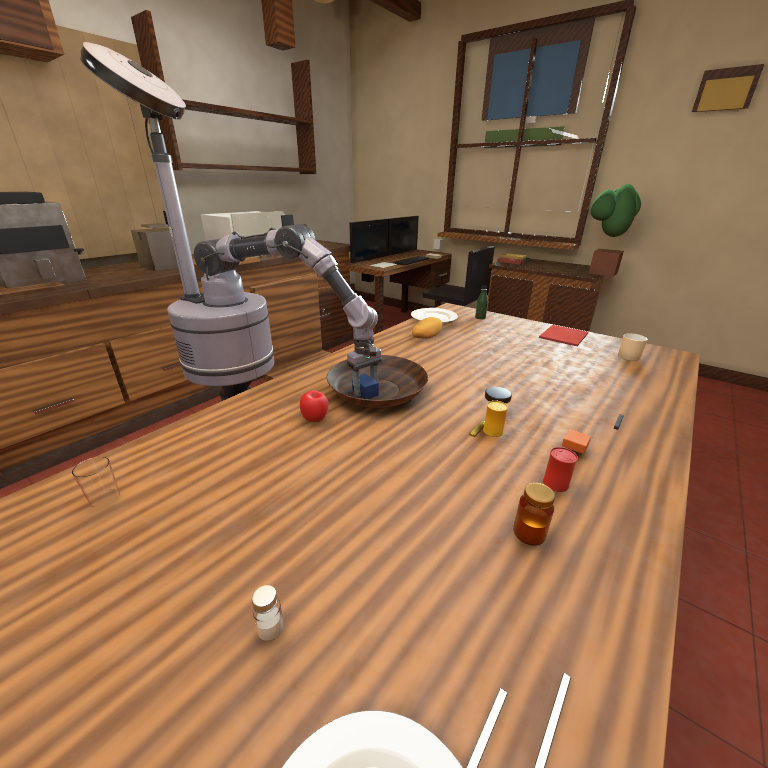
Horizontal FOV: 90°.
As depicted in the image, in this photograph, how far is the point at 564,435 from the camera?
1.17 metres

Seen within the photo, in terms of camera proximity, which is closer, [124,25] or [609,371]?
[609,371]

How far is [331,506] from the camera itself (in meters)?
0.90

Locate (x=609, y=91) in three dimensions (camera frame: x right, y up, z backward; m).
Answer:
(1.761, 2.284, -3.006)

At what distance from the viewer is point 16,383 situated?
6.479ft

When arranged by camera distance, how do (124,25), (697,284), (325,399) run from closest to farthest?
(325,399) < (124,25) < (697,284)

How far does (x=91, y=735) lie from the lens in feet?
1.73

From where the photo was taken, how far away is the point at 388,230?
155.37 inches

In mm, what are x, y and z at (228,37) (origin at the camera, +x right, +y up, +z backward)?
(-1315, 2930, -3255)

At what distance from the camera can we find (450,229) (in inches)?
165.47

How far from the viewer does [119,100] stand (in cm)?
270.2

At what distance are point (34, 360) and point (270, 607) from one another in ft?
7.33

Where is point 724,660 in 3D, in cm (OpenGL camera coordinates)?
(119.6, -97.1, -135.2)

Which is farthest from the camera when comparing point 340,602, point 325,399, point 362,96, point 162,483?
point 362,96

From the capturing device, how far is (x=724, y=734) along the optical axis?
1.17 m

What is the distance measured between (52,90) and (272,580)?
336.9cm

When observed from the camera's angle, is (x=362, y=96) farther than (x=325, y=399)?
Yes

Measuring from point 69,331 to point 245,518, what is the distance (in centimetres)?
199.6

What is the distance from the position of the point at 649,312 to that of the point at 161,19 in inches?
180.05

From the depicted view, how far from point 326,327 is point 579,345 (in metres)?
2.38

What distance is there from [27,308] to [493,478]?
2367mm

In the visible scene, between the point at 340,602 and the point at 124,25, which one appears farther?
the point at 124,25

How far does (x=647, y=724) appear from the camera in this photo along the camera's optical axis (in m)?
0.54
